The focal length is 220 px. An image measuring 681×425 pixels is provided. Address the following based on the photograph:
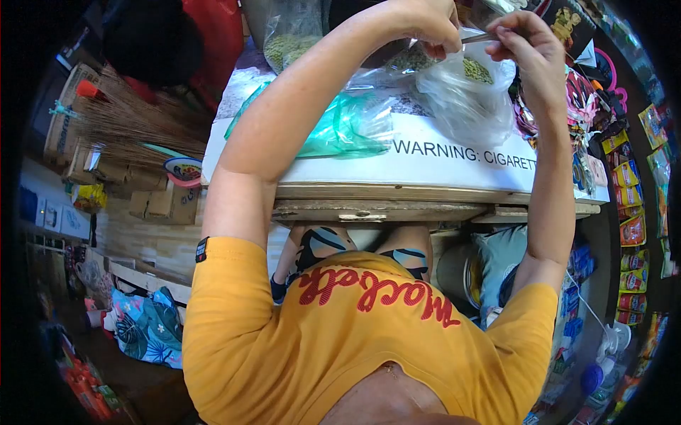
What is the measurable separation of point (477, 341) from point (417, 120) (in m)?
0.31

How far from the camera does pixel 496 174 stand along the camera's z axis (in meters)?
0.28

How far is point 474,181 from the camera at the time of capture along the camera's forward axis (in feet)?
0.92

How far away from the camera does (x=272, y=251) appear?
98.1 centimetres

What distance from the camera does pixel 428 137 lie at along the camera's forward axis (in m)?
0.29

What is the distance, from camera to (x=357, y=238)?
1029 mm

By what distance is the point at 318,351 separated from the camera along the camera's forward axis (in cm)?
15.7

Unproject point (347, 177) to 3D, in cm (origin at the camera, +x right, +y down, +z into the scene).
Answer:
(-0.7, -4.3, 27.2)

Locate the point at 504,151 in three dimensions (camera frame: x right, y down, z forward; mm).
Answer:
(256, -100, 292)

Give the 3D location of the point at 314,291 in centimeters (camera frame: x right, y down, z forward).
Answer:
(-4.7, 9.8, 25.0)

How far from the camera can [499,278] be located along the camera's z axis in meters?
0.52

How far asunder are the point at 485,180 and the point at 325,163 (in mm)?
234

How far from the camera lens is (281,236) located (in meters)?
1.01

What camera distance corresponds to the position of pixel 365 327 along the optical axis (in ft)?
0.69
